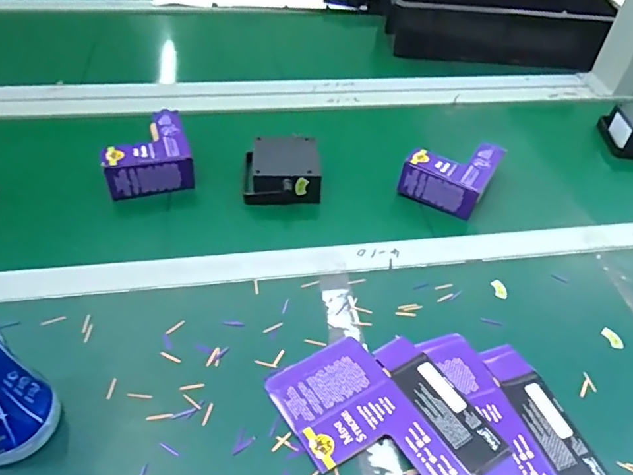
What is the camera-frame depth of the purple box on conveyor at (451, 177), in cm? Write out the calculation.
Edges: (409, 155), (488, 186)
Real span parallel to the image plane ≈ 10.6 cm
Apparent span = sqrt((488 - 409)^2 + (186 - 155)^2) = 85 px
Focal length ≈ 510 px
Depth = focal length * real span / apparent span = 510 * 10.6 / 85 = 63.6 cm
